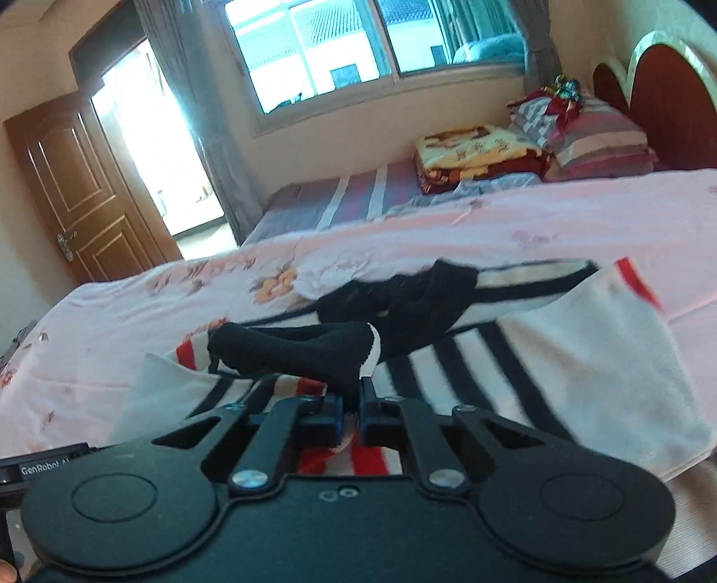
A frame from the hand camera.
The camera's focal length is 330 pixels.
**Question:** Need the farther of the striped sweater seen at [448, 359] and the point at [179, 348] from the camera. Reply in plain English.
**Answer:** Between the striped sweater seen at [448, 359] and the point at [179, 348], the greater distance from the camera belongs to the point at [179, 348].

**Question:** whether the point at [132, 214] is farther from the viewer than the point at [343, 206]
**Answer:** Yes.

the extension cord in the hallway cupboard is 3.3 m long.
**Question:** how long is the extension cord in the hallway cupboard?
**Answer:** the extension cord is 3.3 m long.

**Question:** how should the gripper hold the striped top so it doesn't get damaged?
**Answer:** pinch the fabric gently and lift slowly

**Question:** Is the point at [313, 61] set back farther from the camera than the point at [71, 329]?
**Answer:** Yes.

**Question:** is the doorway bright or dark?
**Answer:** very bright, looks washed out

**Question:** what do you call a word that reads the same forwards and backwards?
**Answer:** a word that reads the same both ways is called a palindrome.

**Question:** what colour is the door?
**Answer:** brown

